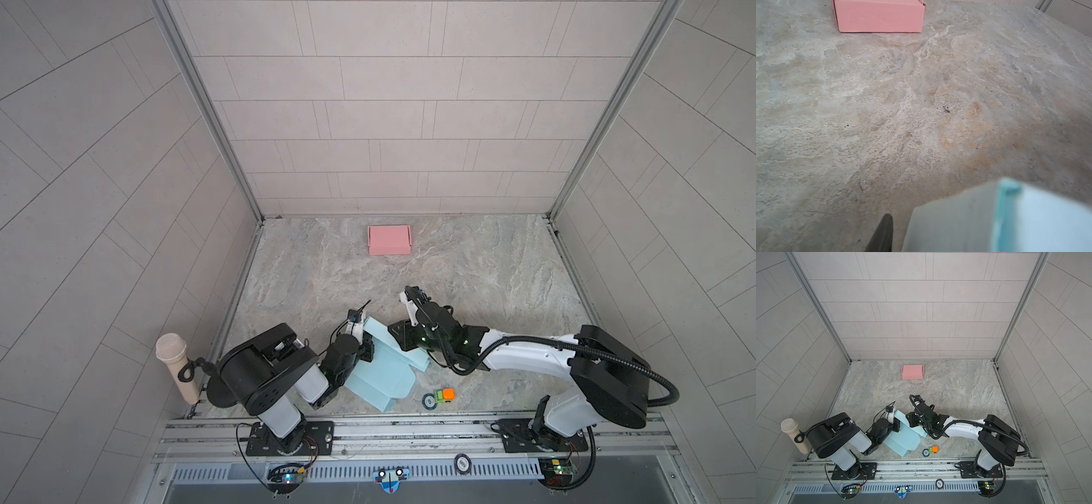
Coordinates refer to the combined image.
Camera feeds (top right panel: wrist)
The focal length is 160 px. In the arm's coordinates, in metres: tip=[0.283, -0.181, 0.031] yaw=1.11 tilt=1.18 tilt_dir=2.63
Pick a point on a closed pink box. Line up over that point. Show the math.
Closed pink box: at (879, 7)
Going straight down, the gripper lands at: (902, 232)
Gap right in the image ≈ -0.051 m
Gap up in the image ≈ 0.284 m
Image right, in the arm's axes = (cos(yaw), sin(yaw)) = (cos(1.11), sin(1.11)) = (0.445, 0.896)
Image up, in the arm's axes = (-sin(yaw), cos(yaw)) = (-0.896, 0.445)
Move = gap right · image right + gap up · image up = -0.051 · (0.445, 0.896) + 0.284 · (-0.896, 0.445) = (-0.277, 0.081) m
Goal = tip + move = (0.283, -0.181) + (-0.277, 0.081) = (0.006, -0.100) m
Distance to move = √((-0.277)² + 0.081²) = 0.289 m
Already lined up (within 0.02 m)? 0.289 ≥ 0.02, so no
